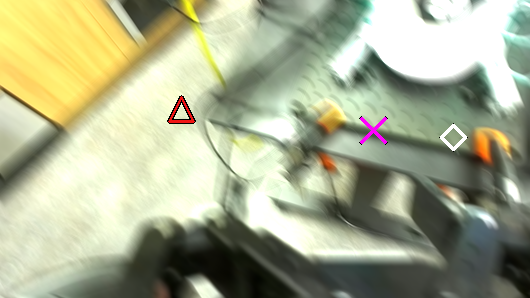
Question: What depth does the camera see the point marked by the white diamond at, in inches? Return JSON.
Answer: {"result_in": 15.9}

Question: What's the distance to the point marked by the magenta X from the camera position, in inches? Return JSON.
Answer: {"result_in": 17.1}

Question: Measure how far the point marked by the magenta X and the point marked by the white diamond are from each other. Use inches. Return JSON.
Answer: {"result_in": 4.0}

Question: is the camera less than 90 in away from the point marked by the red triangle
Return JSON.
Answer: {"result": true}

